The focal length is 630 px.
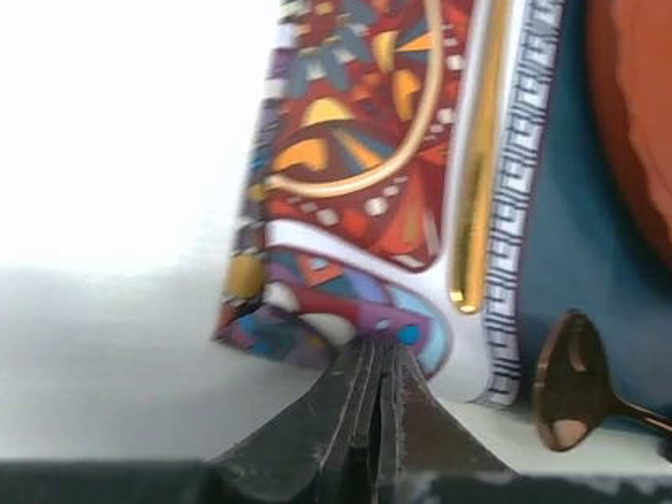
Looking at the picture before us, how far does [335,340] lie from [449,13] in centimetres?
9.5

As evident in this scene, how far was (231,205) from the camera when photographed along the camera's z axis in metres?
0.148

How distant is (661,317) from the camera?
211 millimetres

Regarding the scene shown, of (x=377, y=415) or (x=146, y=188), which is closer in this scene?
(x=377, y=415)

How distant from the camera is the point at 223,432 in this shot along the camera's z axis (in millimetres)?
146

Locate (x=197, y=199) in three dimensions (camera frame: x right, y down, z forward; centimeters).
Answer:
(-3.0, -1.1, 14.5)

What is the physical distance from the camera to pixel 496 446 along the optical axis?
0.596 feet

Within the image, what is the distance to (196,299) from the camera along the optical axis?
0.144 metres

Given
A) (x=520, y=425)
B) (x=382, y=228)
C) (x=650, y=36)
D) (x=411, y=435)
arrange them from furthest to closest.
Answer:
1. (x=650, y=36)
2. (x=520, y=425)
3. (x=382, y=228)
4. (x=411, y=435)

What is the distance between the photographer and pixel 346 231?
0.474 feet

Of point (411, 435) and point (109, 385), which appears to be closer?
point (411, 435)

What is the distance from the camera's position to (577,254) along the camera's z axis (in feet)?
0.628

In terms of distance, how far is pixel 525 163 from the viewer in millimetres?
182

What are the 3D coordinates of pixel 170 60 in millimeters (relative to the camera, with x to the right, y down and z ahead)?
(-35, -41, 143)

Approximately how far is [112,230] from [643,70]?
6.97 inches

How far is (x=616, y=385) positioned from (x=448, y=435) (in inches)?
5.44

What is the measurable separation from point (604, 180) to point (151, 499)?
19.7 centimetres

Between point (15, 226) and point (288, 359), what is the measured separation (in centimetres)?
6.1

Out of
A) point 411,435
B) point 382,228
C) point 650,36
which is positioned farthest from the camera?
point 650,36

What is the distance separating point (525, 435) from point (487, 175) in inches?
3.17

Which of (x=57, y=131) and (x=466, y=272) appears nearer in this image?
(x=57, y=131)

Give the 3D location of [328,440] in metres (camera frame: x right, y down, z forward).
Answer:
(-0.001, 0.025, 0.085)

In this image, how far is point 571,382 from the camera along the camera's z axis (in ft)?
0.545
